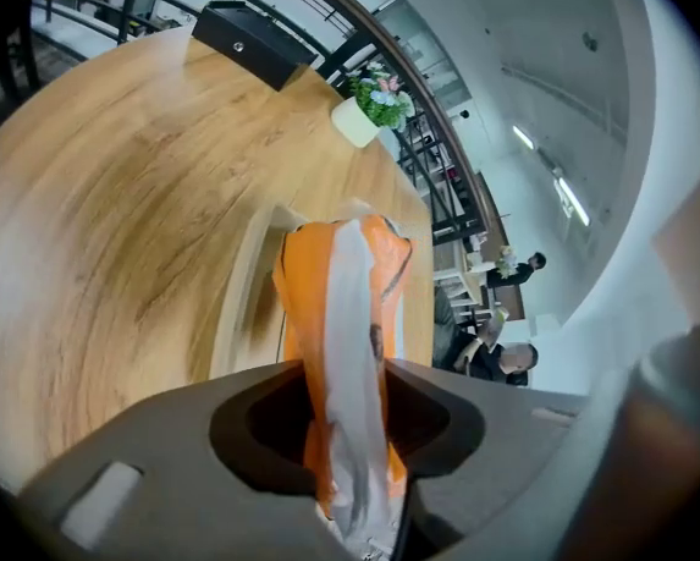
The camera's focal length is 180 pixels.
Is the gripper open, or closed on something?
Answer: Closed on something
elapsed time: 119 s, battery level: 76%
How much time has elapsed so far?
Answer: The elapsed time is 119 seconds.
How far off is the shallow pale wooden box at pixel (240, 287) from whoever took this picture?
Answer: 19.2 cm, roughly.
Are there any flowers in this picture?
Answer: Yes, there are.
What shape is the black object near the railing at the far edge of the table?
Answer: A rectangular box
